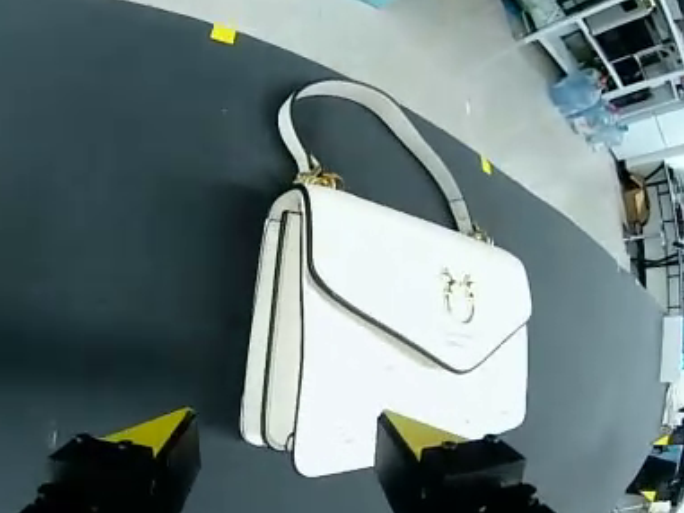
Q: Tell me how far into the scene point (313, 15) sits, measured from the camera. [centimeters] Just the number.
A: 132.2
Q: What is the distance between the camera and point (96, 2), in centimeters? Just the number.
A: 16.8
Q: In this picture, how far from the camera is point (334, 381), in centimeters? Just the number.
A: 15.6
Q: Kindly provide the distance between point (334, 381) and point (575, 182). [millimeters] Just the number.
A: 3325
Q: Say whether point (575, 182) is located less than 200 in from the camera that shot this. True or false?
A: True.
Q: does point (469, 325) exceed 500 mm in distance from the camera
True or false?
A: False.
